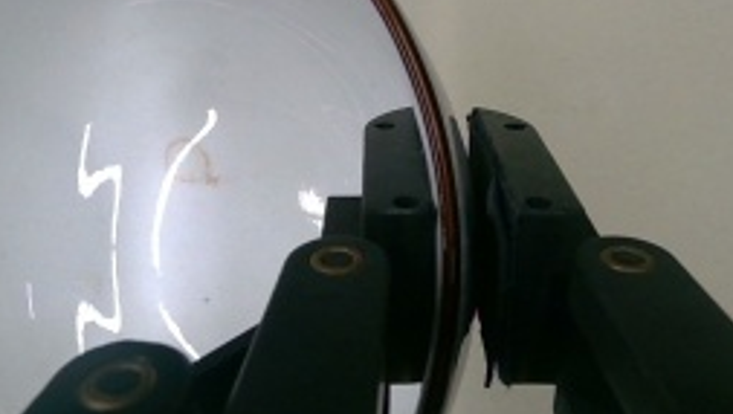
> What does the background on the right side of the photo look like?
A plain beige surface
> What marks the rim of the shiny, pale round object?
A dark reddish-brown band with thin lines runs along its rim.
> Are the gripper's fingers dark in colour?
Yes, the gripper's fingers are dark, almost black.
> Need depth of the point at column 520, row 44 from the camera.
25.5 centimetres
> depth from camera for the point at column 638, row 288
6.8 centimetres
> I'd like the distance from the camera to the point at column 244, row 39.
13.8 centimetres
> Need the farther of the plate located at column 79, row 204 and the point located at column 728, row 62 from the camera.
The point located at column 728, row 62
